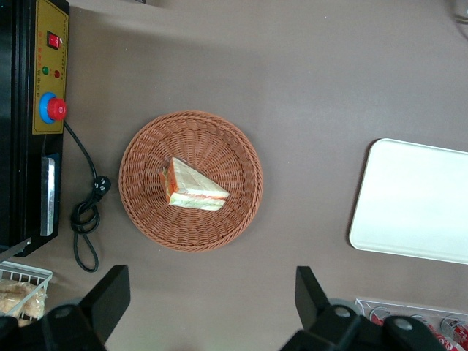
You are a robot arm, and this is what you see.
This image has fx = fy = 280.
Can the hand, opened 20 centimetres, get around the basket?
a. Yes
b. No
b.
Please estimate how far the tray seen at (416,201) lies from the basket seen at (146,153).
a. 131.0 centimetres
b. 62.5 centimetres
b.
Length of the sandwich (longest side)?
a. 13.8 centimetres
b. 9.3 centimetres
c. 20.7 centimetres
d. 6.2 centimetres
a.
